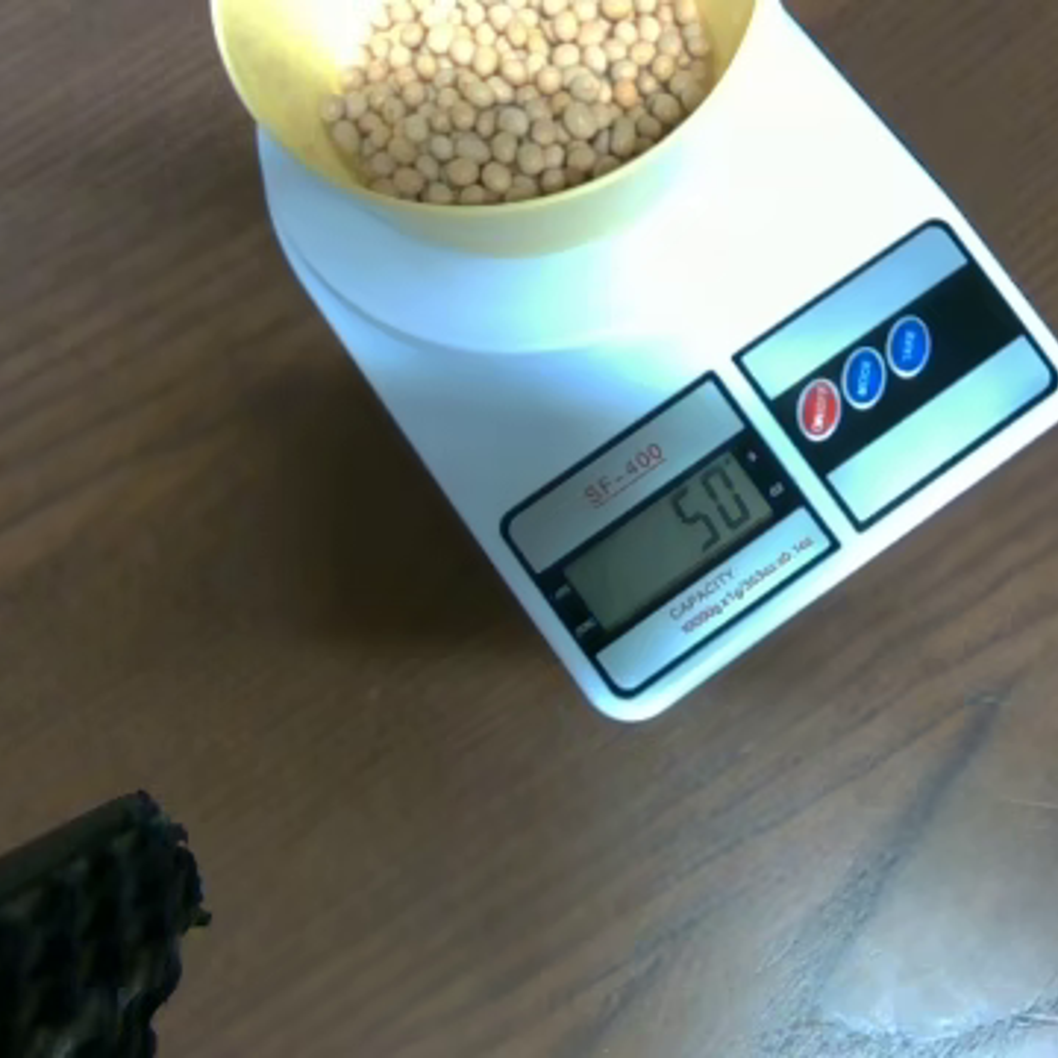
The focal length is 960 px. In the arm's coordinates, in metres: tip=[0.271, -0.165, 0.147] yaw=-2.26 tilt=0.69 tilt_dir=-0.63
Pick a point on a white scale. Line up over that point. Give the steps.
White scale: at (697, 398)
Spot straight below the gripper: (666, 799)
Offset right in the image ~ 0.009 m
Offset up in the image ~ 0.099 m
Image right, in the arm's axes = (cos(yaw), sin(yaw)) = (cos(-2.26), sin(-2.26)) = (-0.636, -0.772)
Image up, in the arm's axes = (-sin(yaw), cos(yaw)) = (0.772, -0.636)
Move = offset right * image right + offset up * image up = 0.009 * (-0.636, -0.772) + 0.099 * (0.772, -0.636) = (0.071, -0.070) m
Target = tip + move = (0.271, -0.165) + (0.071, -0.070) = (0.342, -0.235) m
Distance to move = sqrt(0.071**2 + (-0.070)**2) = 0.100 m
Already lined up (within 0.02 m)? 0.100 >= 0.02, so no
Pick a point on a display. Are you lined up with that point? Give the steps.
Display: at (703, 515)
Spot straight below the gripper: (666, 799)
Offset right in the image ~ 0.010 m
Offset up in the image ~ 0.070 m
Image right, in the arm's axes = (cos(yaw), sin(yaw)) = (cos(-2.26), sin(-2.26)) = (-0.636, -0.772)
Image up, in the arm's axes = (-sin(yaw), cos(yaw)) = (0.772, -0.636)
Move = offset right * image right + offset up * image up = 0.010 * (-0.636, -0.772) + 0.070 * (0.772, -0.636) = (0.048, -0.052) m
Target = tip + move = (0.271, -0.165) + (0.048, -0.052) = (0.319, -0.217) m
Distance to move = sqrt(0.048**2 + (-0.052)**2) = 0.071 m
Lined up (within 0.02 m)? 0.071 >= 0.02, so no
